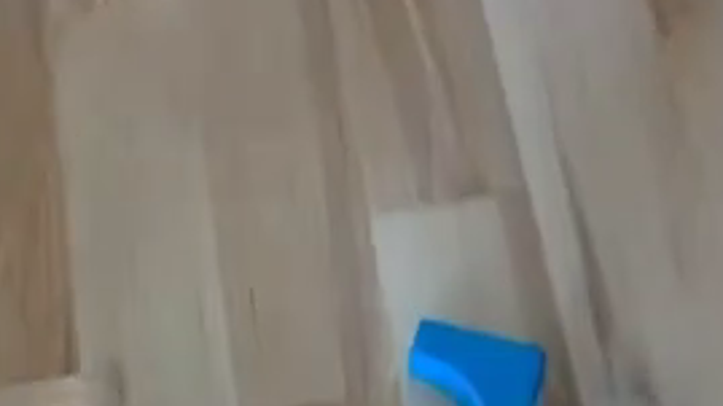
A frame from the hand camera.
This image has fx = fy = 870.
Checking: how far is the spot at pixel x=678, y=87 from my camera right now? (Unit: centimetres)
26.0 cm
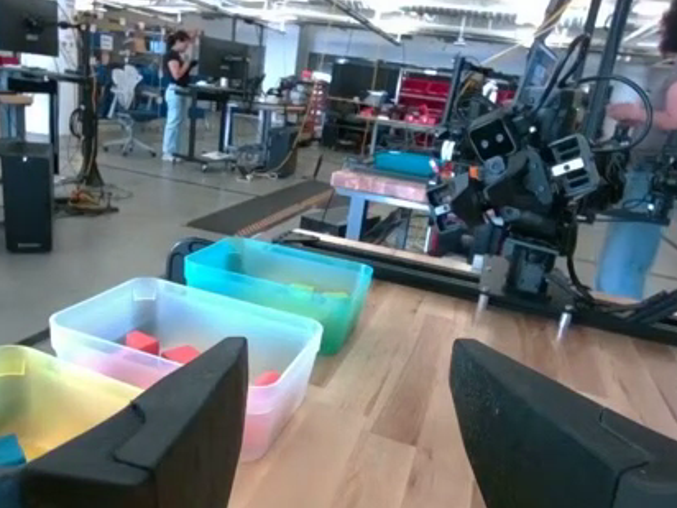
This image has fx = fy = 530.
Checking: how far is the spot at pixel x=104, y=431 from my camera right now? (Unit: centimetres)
6.5 cm
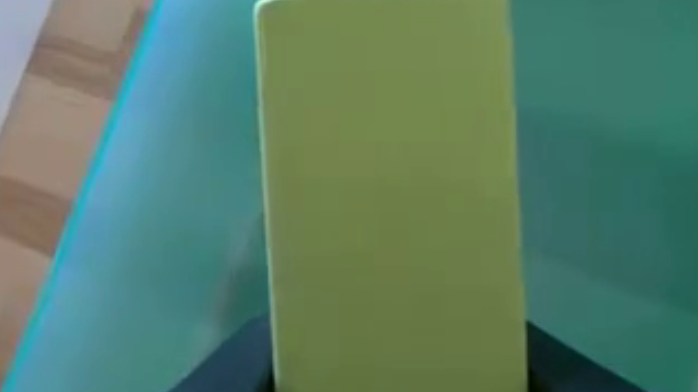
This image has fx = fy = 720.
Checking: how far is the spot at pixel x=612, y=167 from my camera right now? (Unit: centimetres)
16.9 cm
